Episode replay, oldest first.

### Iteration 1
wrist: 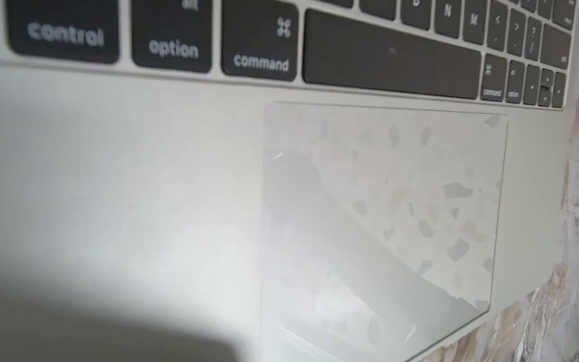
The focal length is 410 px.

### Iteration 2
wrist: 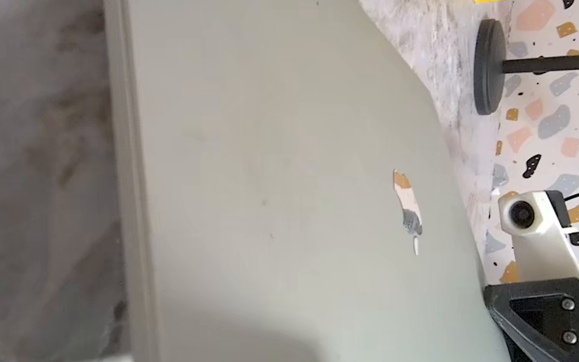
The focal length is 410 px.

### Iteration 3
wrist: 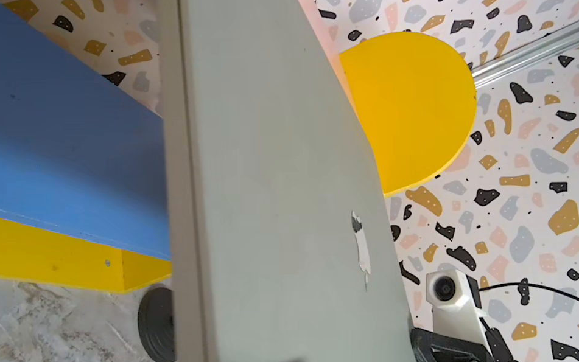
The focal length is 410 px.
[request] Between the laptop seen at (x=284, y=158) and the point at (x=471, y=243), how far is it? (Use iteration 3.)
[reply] 73.5cm
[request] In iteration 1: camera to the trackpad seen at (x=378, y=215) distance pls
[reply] 13.2cm
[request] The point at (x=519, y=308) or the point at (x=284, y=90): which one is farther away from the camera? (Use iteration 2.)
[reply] the point at (x=519, y=308)
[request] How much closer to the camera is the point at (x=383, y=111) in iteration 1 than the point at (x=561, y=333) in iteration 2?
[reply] 16.1cm
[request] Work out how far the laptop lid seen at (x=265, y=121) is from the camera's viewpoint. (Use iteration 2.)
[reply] 11.0cm
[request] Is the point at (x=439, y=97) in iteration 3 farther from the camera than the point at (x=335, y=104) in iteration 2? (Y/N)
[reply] Y
